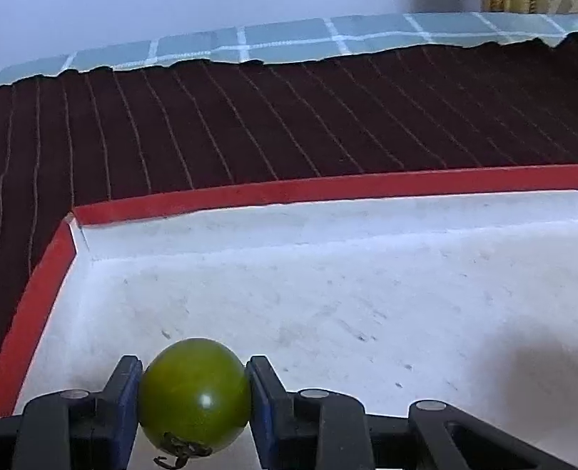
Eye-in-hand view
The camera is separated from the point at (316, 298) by 239mm.
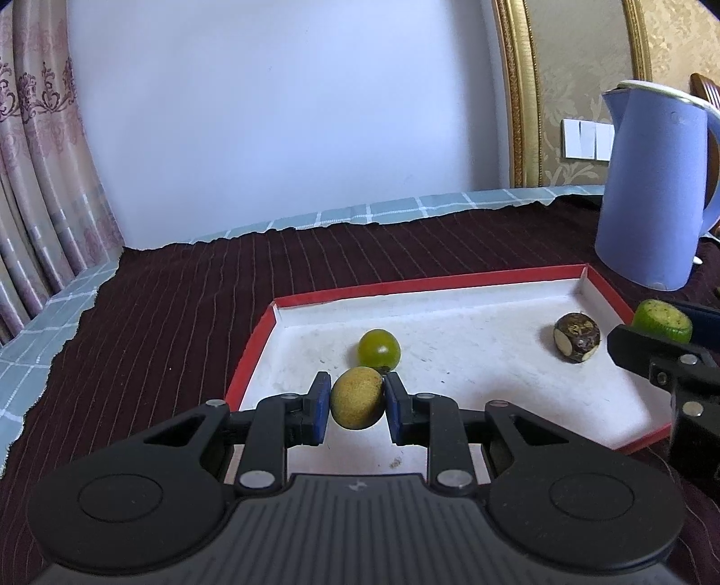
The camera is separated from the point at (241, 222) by 909mm.
